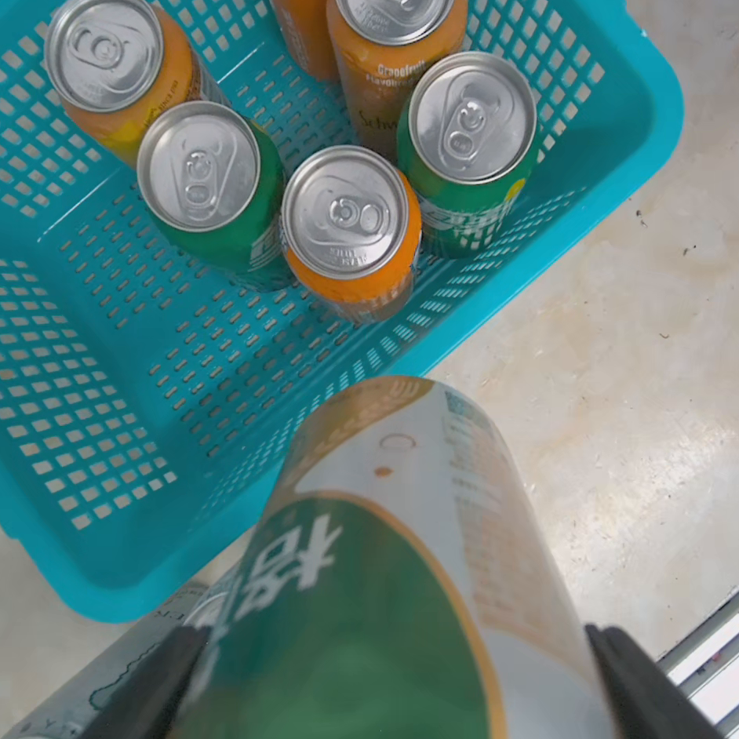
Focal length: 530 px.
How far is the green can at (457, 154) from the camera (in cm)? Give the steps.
True span ≈ 5.9 cm
Endpoints: (398, 154), (538, 154)
Span in pixels = 538 - 398 = 140 px
Distance from the camera = focal length × true span / span in pixels = 530 × 5.9 / 140 = 22.3 cm
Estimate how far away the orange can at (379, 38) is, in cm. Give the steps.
True span ≈ 6.0 cm
Endpoints: (331, 38), (464, 38)
Span in pixels = 464 - 331 = 133 px
Distance from the camera = focal length × true span / span in pixels = 530 × 6.0 / 133 = 23.9 cm
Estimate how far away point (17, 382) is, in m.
0.274
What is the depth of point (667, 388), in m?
0.327
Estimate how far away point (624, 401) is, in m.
0.328
